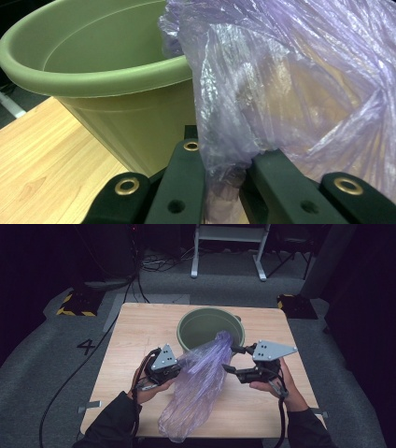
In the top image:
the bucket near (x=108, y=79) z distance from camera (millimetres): 97
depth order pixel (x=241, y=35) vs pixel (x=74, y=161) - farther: pixel (x=74, y=161)
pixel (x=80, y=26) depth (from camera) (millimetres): 223
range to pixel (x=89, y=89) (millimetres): 99
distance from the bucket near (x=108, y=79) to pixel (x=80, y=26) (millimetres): 172
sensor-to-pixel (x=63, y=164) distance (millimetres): 305
